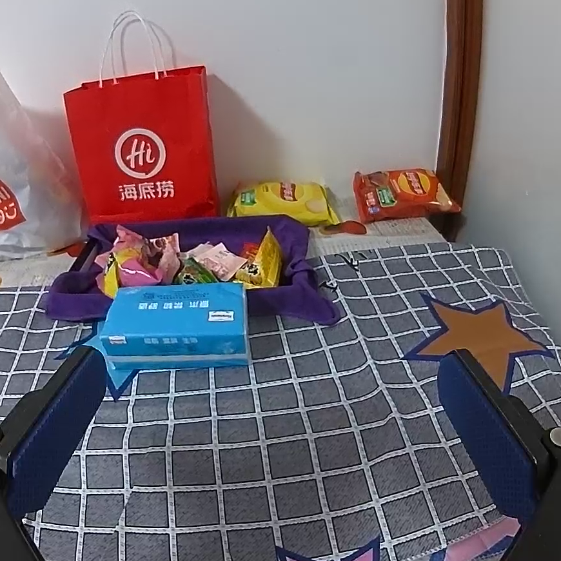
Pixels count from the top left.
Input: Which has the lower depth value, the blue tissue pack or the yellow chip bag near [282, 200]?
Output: the blue tissue pack
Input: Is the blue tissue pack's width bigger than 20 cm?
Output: no
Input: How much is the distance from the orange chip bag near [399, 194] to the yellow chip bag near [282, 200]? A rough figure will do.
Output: 22 cm
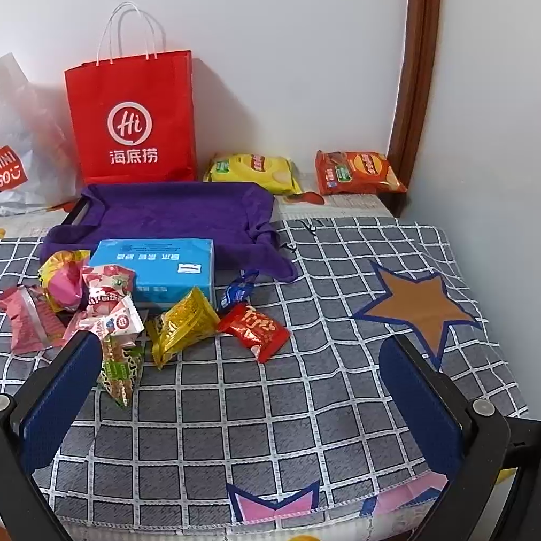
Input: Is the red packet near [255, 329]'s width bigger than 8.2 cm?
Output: no
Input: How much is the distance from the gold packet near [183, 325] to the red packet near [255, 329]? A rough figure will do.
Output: 8 cm
